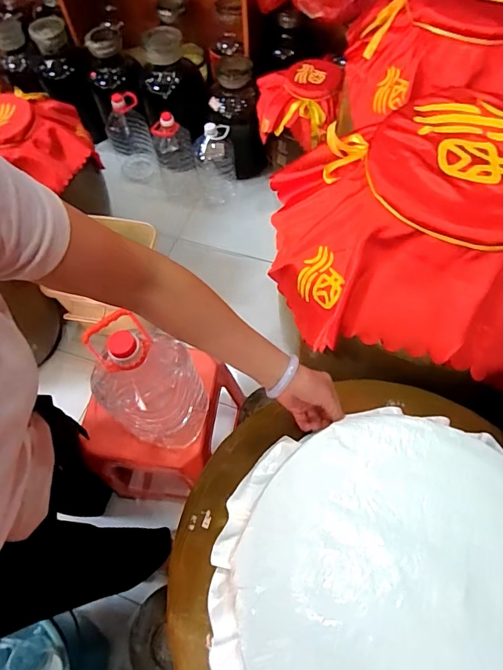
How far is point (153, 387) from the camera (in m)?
0.70
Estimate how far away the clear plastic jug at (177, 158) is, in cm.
164.2
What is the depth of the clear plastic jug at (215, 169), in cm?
163.9
